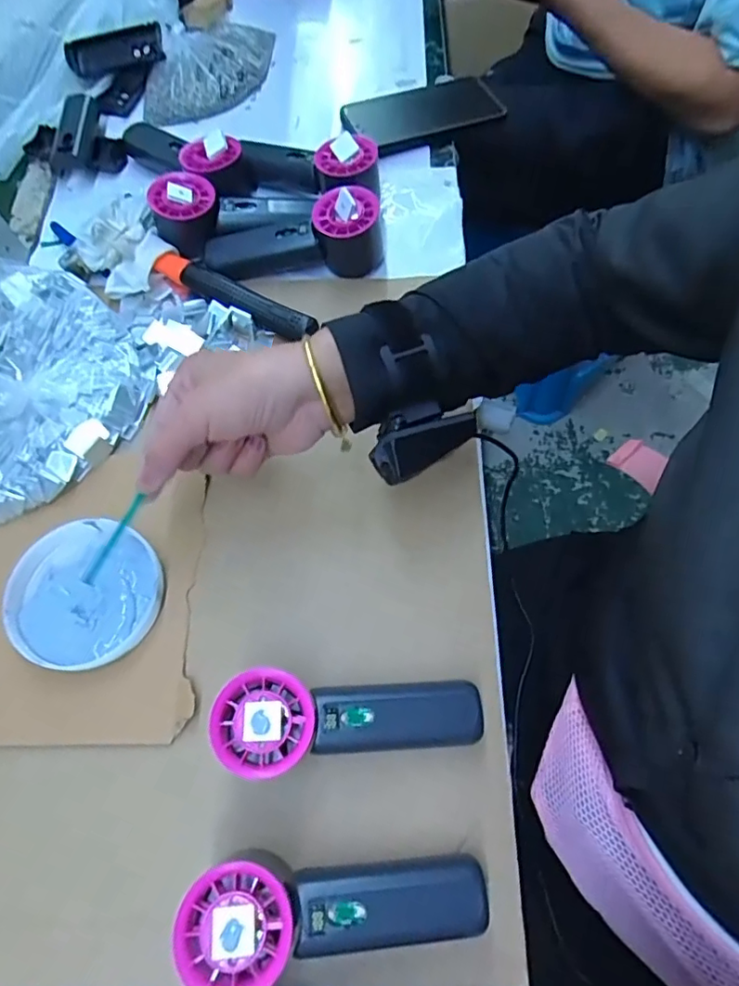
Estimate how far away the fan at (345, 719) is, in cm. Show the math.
Edges: (207, 733), (476, 686)
Physical size ≈ 16.3 cm
Size in the image = √((476 − 207)² + (733 − 686)²) = 273 px
Focal length ≈ 560 px
Depth = focal length × physical size ÷ size in the image = 560 × 16.3 ÷ 273 = 33.4 cm
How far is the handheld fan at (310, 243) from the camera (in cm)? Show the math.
Edges: (206, 246), (383, 243)
Physical size ≈ 15.5 cm
Size in the image = √((383 − 206)² + (246 − 243)²) = 177 px
Depth = focal length × physical size ÷ size in the image = 560 × 15.5 ÷ 177 = 49.0 cm
